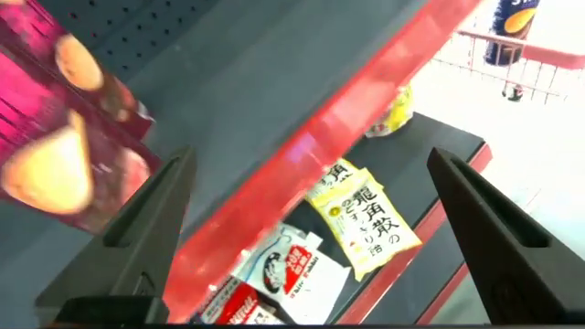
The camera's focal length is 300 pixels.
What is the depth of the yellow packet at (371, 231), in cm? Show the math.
True size ≈ 16.8 cm
Edges: (345, 188), (388, 260)
Size in the image = √((388 - 345)² + (260 - 188)²) = 84 px
Distance from the camera = focal length × true size / size in the image = 300 × 16.8 / 84 = 60.0 cm
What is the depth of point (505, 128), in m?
1.106
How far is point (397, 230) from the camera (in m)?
0.551
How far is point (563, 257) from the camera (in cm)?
7.6
